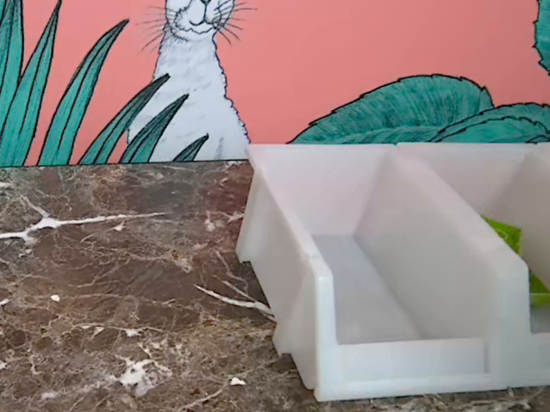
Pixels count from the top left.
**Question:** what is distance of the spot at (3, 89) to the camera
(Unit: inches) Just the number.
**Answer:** 19.1

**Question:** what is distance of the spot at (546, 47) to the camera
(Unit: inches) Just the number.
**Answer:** 27.9

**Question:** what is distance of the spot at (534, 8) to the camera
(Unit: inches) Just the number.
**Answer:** 26.6

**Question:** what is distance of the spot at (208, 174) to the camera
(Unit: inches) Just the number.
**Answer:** 21.9

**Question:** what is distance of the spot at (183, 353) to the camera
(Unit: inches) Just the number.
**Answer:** 14.5

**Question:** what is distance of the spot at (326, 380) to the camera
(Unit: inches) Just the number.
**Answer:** 13.2

